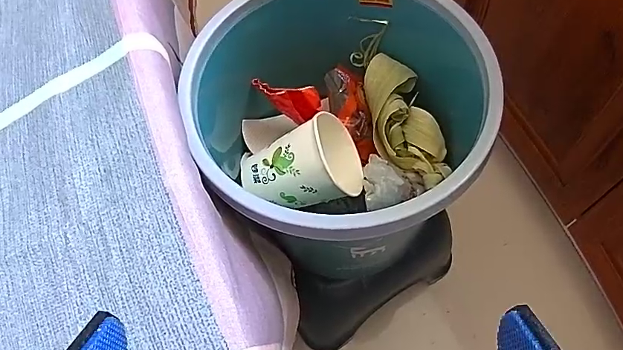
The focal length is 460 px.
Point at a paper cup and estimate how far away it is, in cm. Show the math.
Position in the image: (305, 165)
Edge pixels: (281, 135), (322, 203)
Apparent size = sqrt((322 - 281)^2 + (203 - 135)^2) = 79 px
Real size ≈ 6.1 cm
Distance from the camera = focal length * real size / apparent size = 460 * 6.1 / 79 = 35.5 cm
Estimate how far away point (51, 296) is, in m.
0.209
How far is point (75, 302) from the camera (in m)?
0.206
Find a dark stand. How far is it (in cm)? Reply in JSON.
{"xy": [372, 295], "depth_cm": 56.2}
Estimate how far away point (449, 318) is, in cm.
65.1
